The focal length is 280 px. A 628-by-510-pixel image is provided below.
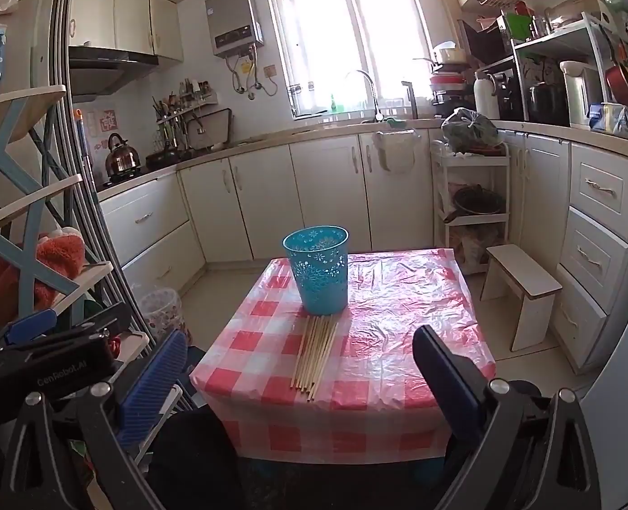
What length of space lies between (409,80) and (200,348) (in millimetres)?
2125

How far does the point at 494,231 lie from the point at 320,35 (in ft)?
5.74

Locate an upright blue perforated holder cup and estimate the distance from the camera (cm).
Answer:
[318,269], 52.4 cm

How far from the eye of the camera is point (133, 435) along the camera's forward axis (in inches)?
2.42

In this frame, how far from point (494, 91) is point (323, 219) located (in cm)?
124.7

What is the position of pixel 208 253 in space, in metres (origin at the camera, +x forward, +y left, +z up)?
(1.807, 0.724, 0.012)

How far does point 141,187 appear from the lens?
124.8cm

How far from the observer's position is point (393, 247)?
157.0cm

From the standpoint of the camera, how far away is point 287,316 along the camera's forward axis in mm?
596

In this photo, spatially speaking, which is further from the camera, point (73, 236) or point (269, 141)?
point (269, 141)

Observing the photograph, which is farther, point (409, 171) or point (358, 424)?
point (409, 171)

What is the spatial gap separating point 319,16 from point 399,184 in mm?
1447

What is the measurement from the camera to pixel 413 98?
1518 millimetres

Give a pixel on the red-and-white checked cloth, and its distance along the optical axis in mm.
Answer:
(399, 334), 482 mm

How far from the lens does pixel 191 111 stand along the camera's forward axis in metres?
1.78

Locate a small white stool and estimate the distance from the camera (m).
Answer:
[521,294], 0.760 m

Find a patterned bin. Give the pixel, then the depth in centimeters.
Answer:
(160,312), 101.2 centimeters

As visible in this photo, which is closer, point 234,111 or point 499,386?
point 499,386

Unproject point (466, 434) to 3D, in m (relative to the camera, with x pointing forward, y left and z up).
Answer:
(0.067, -0.051, -0.059)

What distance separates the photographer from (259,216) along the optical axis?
162.2 centimetres

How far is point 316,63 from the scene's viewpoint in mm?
1661

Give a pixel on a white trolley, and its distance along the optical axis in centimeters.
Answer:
(472, 204), 120.2 centimeters
